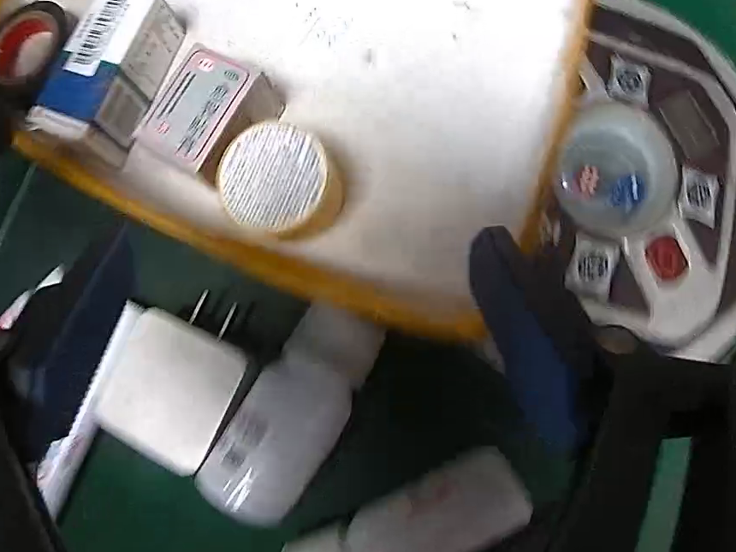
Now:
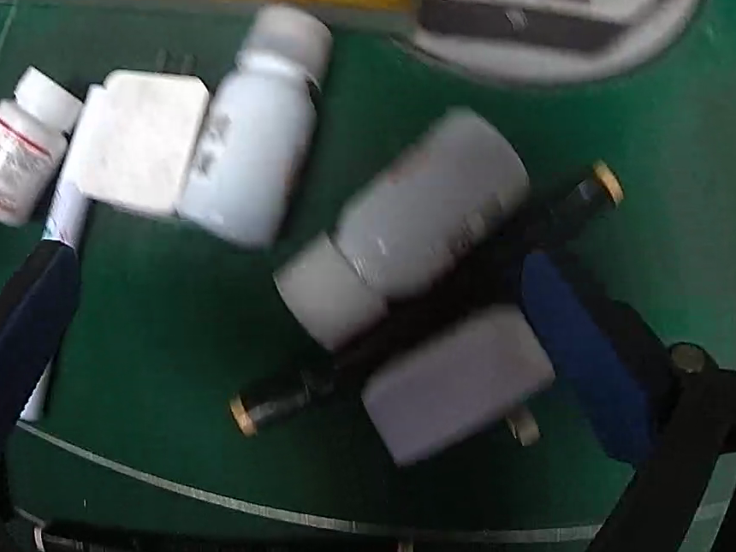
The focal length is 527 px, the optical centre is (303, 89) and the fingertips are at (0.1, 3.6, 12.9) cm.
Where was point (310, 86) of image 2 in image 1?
[352, 393]
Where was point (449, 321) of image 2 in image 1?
out of view
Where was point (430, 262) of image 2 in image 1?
out of view
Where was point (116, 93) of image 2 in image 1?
[150, 339]
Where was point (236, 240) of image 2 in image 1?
[248, 521]
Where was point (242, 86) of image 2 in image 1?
[284, 390]
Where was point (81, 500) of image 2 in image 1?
out of view
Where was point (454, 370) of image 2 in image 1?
out of view
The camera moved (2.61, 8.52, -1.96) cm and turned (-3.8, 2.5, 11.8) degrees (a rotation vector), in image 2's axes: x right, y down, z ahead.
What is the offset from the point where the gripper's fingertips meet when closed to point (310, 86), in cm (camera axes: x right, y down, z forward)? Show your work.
Same point in image 1: (352, 393)
Lens distortion: too large to triangulate
Estimated depth ≈ 17.8 cm
Right of the camera = (x − centre x) × depth ÷ focal length = (310 − 303) × 17.8 ÷ 527 = 0.2 cm
Down from the camera = (y − centre y) × depth ÷ focal length = (86 − 89) × 17.8 ÷ 527 = -0.1 cm
Offset = (right, down, depth) − fingertips = (0.2, -0.1, 17.8) − (0.1, 3.6, 12.9) = (0.1, -3.7, 4.9) cm
Between the fingers? no
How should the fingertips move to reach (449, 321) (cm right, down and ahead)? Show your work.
Same point in image 1: out of view, so can't triangulate
Estimated depth ≈ 14.5 cm
Right of the camera ≈ 4.5 cm
Down from the camera ≈ 7.1 cm
Offset = (right, down, depth) − fingertips = (4.5, 7.1, 14.5) − (0.1, 3.6, 12.9) = (4.4, 3.5, 1.6) cm
Between the fingers? no
